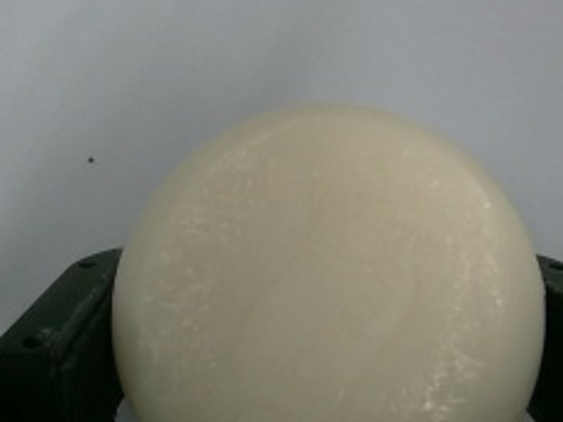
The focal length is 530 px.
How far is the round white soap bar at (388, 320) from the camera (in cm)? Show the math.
Actual size ≈ 5.5 cm
Edges: (113, 320), (542, 320)
Size in pixels = 542 - 113 = 429 px
Depth = focal length · actual size / size in pixels = 530 · 5.5 / 429 = 6.8 cm
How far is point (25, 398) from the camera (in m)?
0.066
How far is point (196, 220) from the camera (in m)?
0.070
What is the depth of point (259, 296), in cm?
6.7
